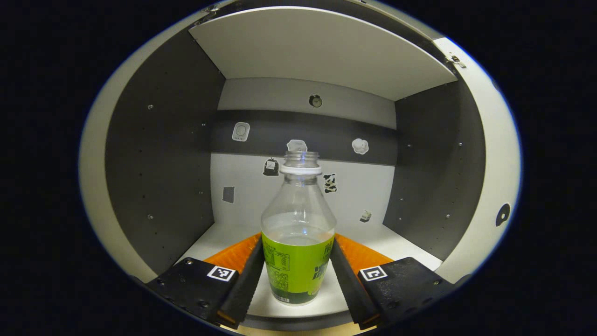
I want to know how far the back wall seen at column 359, row 186 is from the camera.
Answer:
13.6 inches
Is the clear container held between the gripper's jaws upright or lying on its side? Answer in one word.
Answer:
Upright
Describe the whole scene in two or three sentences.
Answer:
A gripper with orange and black fingers holds a clear plastic bottle with a green label inside a box-like compartment. The compartment has dark side walls and a pale back wall crossed by a dark band, with several small stickers or patches on it. The wide-angle view is round, with black around the edges.
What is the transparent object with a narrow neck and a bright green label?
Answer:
A plastic bottle
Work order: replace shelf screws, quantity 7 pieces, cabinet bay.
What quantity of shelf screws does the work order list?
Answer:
7 pieces
